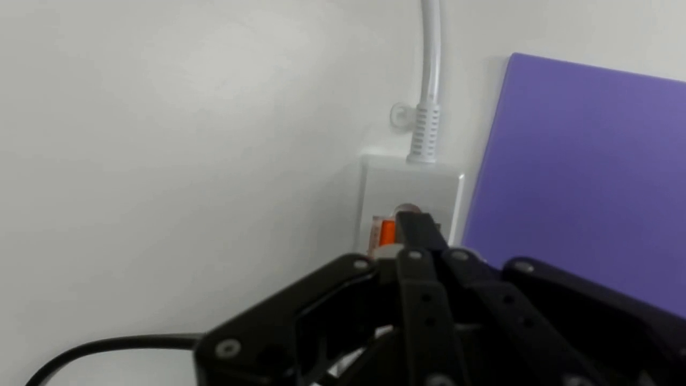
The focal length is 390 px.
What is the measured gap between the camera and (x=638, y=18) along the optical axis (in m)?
0.202

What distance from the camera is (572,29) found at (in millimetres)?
204

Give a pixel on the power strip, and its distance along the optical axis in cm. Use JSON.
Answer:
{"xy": [410, 184], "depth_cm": 18.8}

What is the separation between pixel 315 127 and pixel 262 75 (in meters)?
0.040

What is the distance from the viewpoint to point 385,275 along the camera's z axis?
126mm

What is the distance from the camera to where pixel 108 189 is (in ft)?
0.753

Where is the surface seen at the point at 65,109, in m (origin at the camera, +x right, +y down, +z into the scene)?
(-0.157, -0.048, 0.221)

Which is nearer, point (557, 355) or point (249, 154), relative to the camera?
point (557, 355)

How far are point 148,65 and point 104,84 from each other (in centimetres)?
2.7

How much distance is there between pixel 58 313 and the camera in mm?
247

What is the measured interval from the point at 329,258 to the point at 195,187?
0.088 metres

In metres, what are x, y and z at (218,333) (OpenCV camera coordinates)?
(-0.029, 0.032, 0.090)

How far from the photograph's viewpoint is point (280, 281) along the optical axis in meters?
0.237

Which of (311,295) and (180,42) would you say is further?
(180,42)

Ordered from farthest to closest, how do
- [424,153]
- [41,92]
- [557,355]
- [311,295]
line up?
[41,92], [424,153], [311,295], [557,355]

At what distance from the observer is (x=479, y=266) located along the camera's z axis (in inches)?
4.83

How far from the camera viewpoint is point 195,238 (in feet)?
0.767

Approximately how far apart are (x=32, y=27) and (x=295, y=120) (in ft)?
0.492
